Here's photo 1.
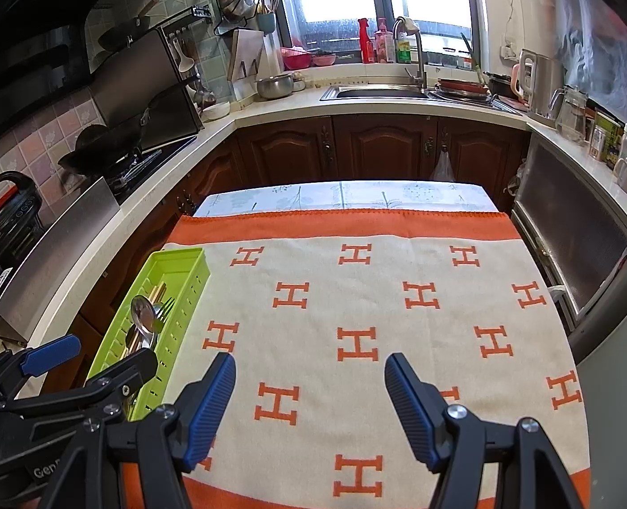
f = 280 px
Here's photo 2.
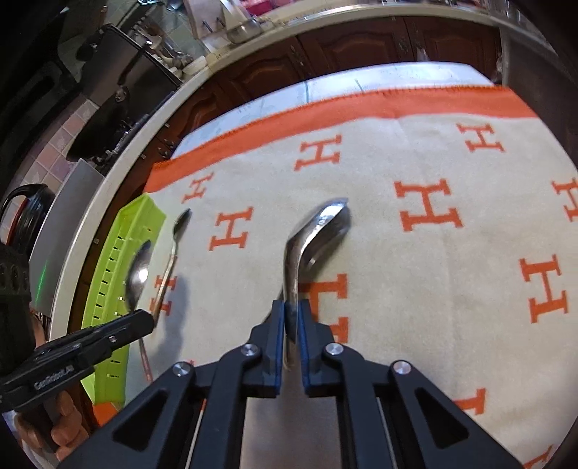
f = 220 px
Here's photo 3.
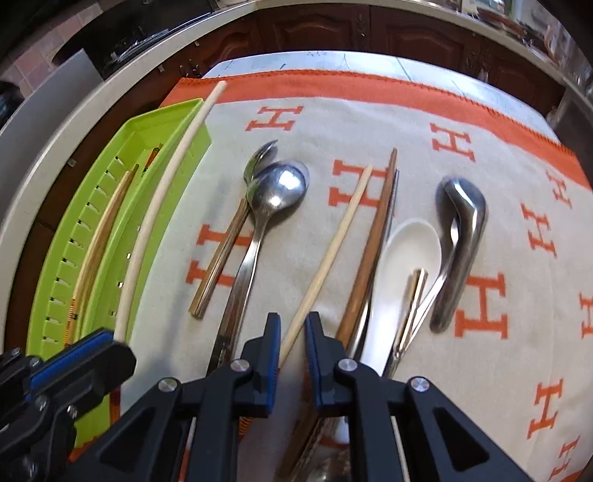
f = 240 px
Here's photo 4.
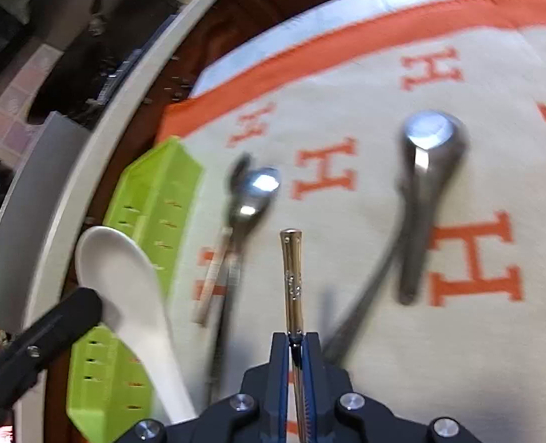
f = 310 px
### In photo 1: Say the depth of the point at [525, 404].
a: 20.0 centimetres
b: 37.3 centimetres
a: 20.0 centimetres

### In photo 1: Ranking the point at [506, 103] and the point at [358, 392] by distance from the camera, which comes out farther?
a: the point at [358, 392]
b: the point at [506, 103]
b: the point at [506, 103]

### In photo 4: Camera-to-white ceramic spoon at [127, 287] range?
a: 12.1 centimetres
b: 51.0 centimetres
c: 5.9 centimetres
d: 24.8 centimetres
a: 12.1 centimetres

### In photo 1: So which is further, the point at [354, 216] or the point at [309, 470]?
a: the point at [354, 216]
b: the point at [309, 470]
a: the point at [354, 216]

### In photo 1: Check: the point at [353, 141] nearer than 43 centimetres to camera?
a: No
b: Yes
a: No

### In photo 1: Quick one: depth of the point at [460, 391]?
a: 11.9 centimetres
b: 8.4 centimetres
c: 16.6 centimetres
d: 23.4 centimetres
d: 23.4 centimetres

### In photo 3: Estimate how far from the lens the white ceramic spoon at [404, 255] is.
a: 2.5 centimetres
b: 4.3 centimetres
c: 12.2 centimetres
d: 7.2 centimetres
c: 12.2 centimetres

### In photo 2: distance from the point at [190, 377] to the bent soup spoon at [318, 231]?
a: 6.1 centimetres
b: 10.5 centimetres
b: 10.5 centimetres

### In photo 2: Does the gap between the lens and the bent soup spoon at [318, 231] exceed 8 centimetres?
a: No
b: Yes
b: Yes

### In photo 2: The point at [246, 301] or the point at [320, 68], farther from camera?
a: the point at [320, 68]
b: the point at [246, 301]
a: the point at [320, 68]

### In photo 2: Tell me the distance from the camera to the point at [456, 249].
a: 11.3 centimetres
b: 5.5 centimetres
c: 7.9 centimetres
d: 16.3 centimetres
a: 11.3 centimetres

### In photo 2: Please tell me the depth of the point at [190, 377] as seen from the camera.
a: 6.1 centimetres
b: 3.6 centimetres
a: 6.1 centimetres

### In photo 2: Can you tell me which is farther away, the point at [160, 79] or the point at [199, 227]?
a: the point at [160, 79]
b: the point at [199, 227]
a: the point at [160, 79]

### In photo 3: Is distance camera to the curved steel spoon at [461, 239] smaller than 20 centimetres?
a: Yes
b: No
a: Yes

